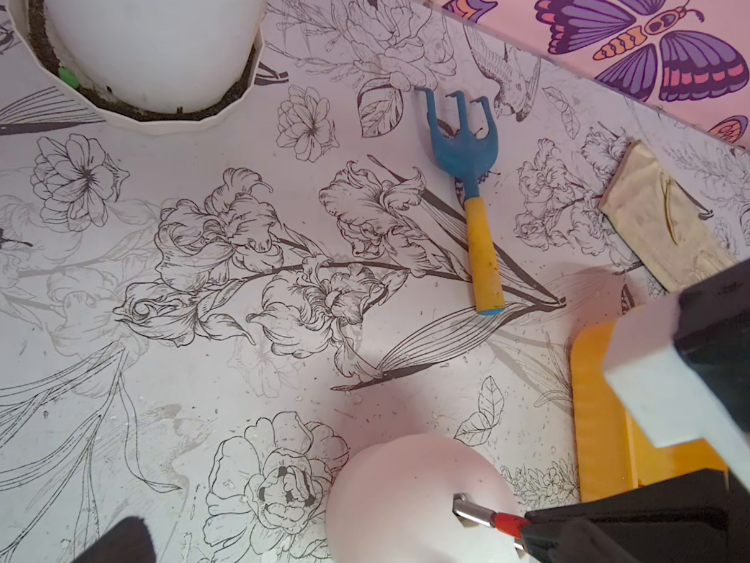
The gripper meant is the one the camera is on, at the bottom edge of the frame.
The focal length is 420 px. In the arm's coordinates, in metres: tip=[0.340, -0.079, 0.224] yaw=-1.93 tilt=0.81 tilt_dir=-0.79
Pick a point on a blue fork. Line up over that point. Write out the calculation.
Blue fork: at (466, 154)
Going straight down, the gripper lands at: (233, 462)
Error right in the image ≈ 0.191 m
Error up in the image ≈ 0.252 m
Image right, in the arm's axes = (cos(yaw), sin(yaw)) = (cos(-1.93), sin(-1.93)) = (-0.352, -0.936)
Image up, in the arm's axes = (-sin(yaw), cos(yaw)) = (0.936, -0.352)
Move = error right * image right + error up * image up = 0.191 * (-0.352, -0.936) + 0.252 * (0.936, -0.352) = (0.169, -0.267) m
Goal = tip + move = (0.340, -0.079) + (0.169, -0.267) = (0.509, -0.346) m
Length of the move = sqrt(0.169^2 + (-0.267)^2) = 0.316 m
Lined up before moving (within 0.02 m)? 0.316 >= 0.02, so no
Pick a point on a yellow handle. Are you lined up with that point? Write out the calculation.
Yellow handle: at (482, 256)
Going straight down, the gripper lands at: (233, 462)
Error right in the image ≈ 0.205 m
Error up in the image ≈ 0.160 m
Image right, in the arm's axes = (cos(yaw), sin(yaw)) = (cos(-1.93), sin(-1.93)) = (-0.352, -0.936)
Image up, in the arm's axes = (-sin(yaw), cos(yaw)) = (0.936, -0.352)
Move = error right * image right + error up * image up = 0.205 * (-0.352, -0.936) + 0.160 * (0.936, -0.352) = (0.078, -0.248) m
Goal = tip + move = (0.340, -0.079) + (0.078, -0.248) = (0.418, -0.327) m
Length of the move = sqrt(0.078^2 + (-0.248)^2) = 0.260 m
Lined up (within 0.02 m)? 0.260 >= 0.02, so no
